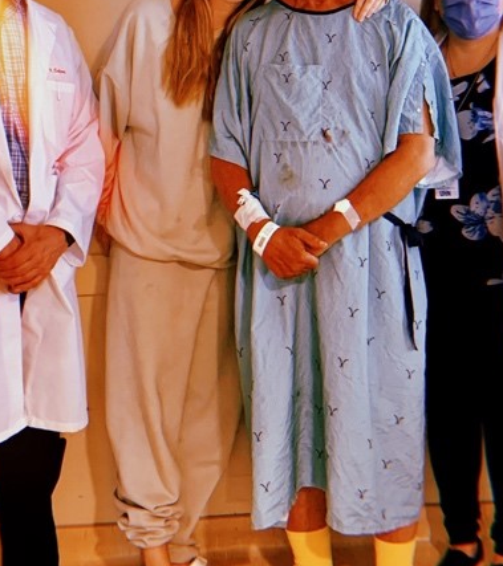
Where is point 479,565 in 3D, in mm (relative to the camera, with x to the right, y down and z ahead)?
(561, 689, 2138)

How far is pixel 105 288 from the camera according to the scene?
2023 mm

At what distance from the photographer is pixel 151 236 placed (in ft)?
5.90

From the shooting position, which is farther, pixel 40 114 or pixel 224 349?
pixel 224 349

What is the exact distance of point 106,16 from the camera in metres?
1.91

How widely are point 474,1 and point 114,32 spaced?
791 millimetres

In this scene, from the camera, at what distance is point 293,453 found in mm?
1837

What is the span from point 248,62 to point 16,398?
846mm

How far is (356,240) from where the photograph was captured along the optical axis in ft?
5.49

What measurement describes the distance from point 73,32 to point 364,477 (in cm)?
121

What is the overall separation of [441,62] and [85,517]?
1437 mm

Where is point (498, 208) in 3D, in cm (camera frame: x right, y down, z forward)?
(55, -17, 183)

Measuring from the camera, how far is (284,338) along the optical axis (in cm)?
175

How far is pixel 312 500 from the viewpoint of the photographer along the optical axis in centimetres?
190

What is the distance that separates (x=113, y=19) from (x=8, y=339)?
0.82 meters

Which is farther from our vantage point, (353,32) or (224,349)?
(224,349)

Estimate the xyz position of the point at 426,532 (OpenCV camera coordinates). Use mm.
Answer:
(454, 642, 2243)

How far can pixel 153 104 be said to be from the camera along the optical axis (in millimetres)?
1741

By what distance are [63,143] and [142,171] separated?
0.61 feet

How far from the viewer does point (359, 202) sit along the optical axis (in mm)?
1632
